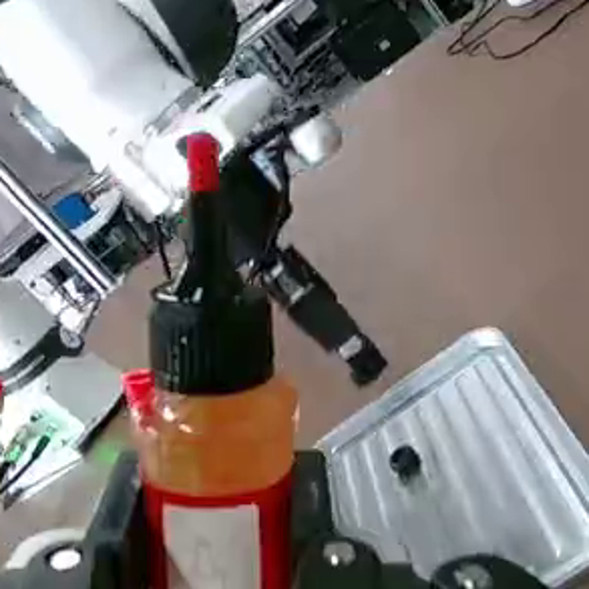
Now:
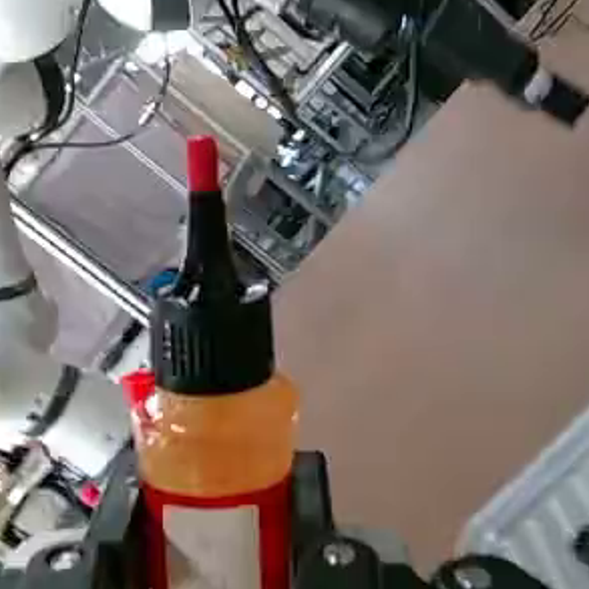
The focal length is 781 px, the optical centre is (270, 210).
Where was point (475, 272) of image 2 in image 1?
[361, 249]
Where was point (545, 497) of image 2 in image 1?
[379, 425]
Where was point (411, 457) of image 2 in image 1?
hidden
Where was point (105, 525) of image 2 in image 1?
on the gripper
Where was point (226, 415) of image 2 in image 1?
moved
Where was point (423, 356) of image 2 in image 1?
hidden
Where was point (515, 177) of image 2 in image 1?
[409, 175]
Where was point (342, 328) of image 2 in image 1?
hidden
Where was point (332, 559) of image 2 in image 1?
on the gripper
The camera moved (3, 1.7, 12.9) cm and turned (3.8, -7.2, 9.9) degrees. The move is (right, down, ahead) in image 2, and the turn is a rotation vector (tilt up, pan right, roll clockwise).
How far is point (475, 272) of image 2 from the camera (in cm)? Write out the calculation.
Match in image 1: (361, 249)
Lens distortion: small
Corrected for the turn = (361, 249) rotated by (-3.8, 7.2, -9.9) degrees = (473, 277)
Parallax in y = 277 - 272 = 5 px, too small to triangulate
Estimated depth ≈ 82.3 cm
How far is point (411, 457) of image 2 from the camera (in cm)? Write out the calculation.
Match in image 1: hidden, so can't triangulate
Estimated depth ≈ 67.0 cm
